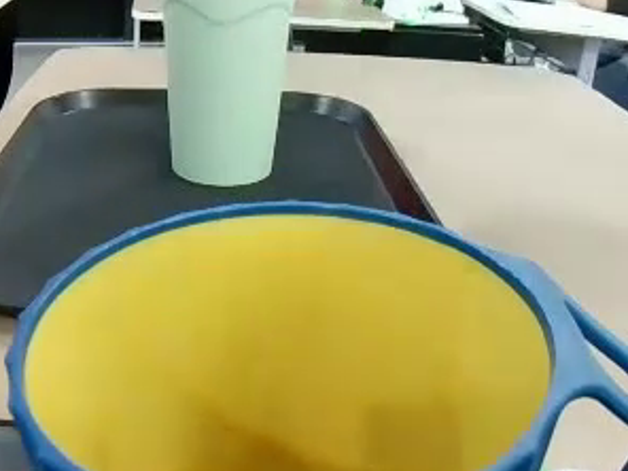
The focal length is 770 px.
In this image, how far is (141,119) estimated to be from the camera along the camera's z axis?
1.910ft

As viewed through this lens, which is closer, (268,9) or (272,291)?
(272,291)

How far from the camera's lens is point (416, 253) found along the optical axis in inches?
4.90

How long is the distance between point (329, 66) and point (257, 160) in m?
0.333

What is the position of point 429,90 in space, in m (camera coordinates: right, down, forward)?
(0.114, -0.141, 0.736)

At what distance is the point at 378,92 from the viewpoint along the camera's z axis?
0.713m

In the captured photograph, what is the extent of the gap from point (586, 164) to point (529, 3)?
1683mm

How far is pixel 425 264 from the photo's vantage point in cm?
12.4

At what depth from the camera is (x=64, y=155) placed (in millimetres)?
502

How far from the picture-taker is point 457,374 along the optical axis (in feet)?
0.406

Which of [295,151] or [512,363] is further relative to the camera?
[295,151]

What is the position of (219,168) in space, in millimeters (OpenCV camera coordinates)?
(-59, -42, 476)

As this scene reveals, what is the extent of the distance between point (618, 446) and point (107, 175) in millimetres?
343

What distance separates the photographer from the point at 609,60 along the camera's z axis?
7.426 feet

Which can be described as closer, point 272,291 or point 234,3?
point 272,291

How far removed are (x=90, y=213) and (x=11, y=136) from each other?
4.92 inches

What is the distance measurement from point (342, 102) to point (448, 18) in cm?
126.7

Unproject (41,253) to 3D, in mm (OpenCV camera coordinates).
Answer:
(-140, 10, 378)

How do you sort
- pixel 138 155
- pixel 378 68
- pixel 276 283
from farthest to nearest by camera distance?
pixel 378 68
pixel 138 155
pixel 276 283

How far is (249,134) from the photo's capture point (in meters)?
0.475

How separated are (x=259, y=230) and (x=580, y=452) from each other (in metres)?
0.203

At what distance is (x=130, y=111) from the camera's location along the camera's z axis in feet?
1.976

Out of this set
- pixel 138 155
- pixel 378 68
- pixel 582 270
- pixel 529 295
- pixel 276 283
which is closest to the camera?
pixel 529 295
